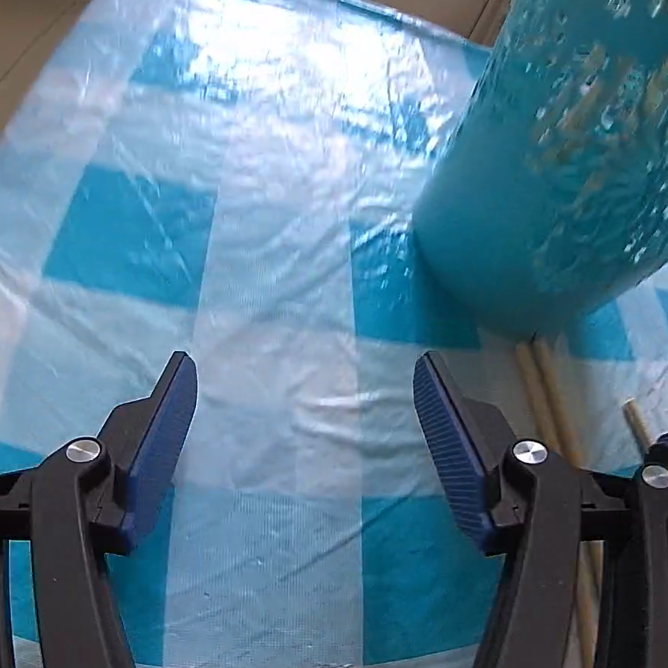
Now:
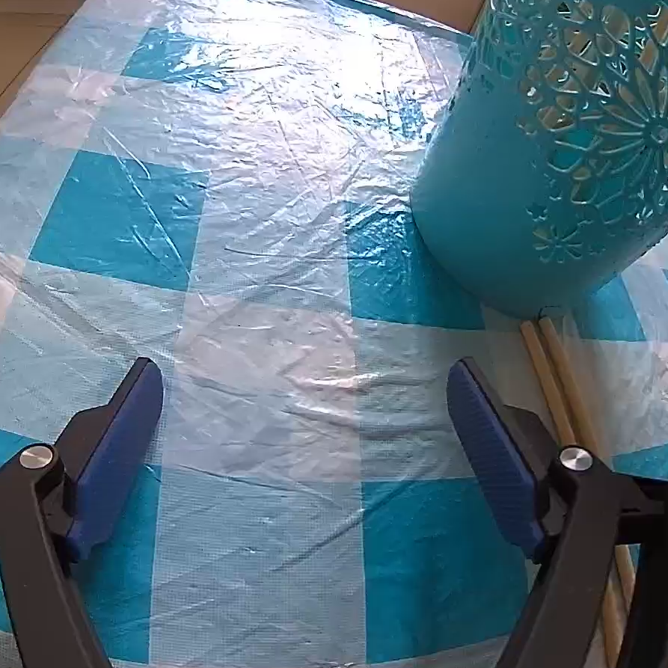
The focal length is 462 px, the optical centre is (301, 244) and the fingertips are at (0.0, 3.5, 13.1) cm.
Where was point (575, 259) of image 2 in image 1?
[571, 290]
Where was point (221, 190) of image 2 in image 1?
[229, 207]
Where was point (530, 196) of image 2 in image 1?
[532, 228]
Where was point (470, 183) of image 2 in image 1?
[473, 210]
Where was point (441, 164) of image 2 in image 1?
[445, 187]
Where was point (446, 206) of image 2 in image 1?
[449, 229]
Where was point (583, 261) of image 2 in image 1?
[579, 291]
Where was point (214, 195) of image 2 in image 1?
[222, 212]
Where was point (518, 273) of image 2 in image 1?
[515, 298]
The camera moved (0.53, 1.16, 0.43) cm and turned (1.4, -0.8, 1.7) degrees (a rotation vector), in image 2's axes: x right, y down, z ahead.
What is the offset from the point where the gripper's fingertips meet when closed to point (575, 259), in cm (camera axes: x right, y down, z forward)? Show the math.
In image 1: (571, 290)
Lens distortion: noticeable, but triangulation still works here
Without the rotation = (571, 290) rotated by (-1.4, 0.8, -1.7) degrees = (582, 294)
Parallax in y = 294 - 259 = 35 px
Pixels from centre = 294 - 244 = 50 px
Depth = (focal length * move down - pixels from centre * move ahead) / parallax = (462 * 1.16 - 50 * 0.43) / 35 = (535.92 - 21.5) / 35 = 514.42 / 35 = 14.7 cm
Right of the camera: about 10.0 cm
Down from the camera: about 0.6 cm
Offset = (right, down, depth) - fingertips = (10.0, 0.6, 14.7) - (0.0, 3.5, 13.1) = (10.0, -2.9, 1.6) cm
Between the fingers? no
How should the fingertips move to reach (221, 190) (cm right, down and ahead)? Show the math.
In image 1: (229, 207)
Lens distortion: small
Without the rotation = (229, 207) rotated by (-1.4, 0.8, -1.7) degrees = (235, 220)
Parallax in y = 220 - 190 = 30 px
Pixels from centre = 220 - 244 = -24 px
Depth = (focal length * move down - pixels from centre * move ahead) / parallax = (462 * 1.16 - (-24) * 0.43) / 30 = (535.92 - (-10.32)) / 30 = 546.24 / 30 = 18.2 cm
Right of the camera = (x - centre x) * depth / focal length = (221 - 301) * 18.2 / 462 = -3.2 cm
Down from the camera = (y - centre y) * depth / focal length = (190 - 244) * 18.2 / 462 = -2.1 cm
Offset = (right, down, depth) - fingertips = (-3.2, -2.1, 18.2) - (0.0, 3.5, 13.1) = (-3.2, -5.6, 5.1) cm
Between the fingers? no
